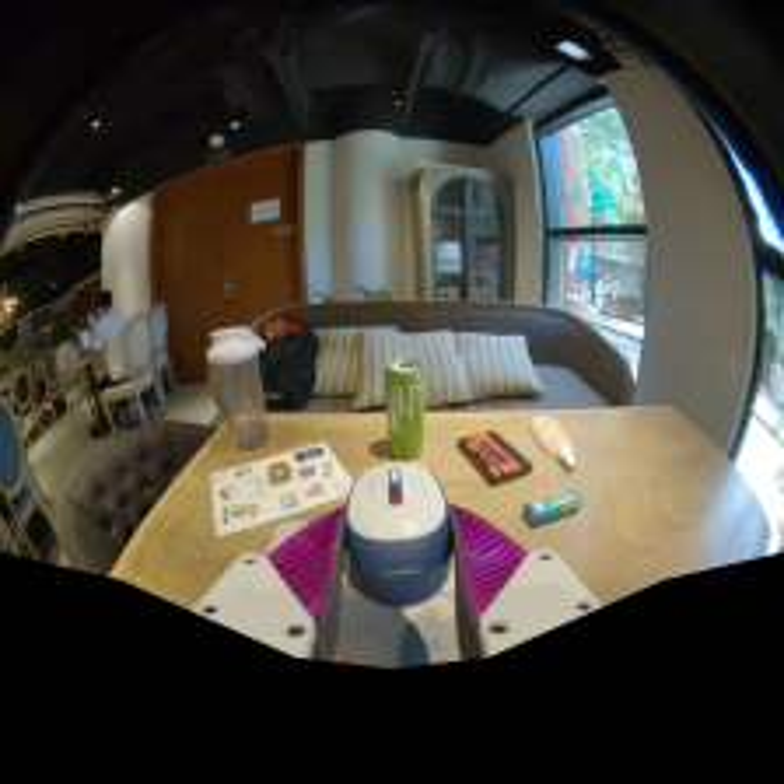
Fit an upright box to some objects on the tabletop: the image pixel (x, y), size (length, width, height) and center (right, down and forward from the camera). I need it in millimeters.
1. teal battery: [540, 512], [90, 27, 22], [215, 158, 348] mm

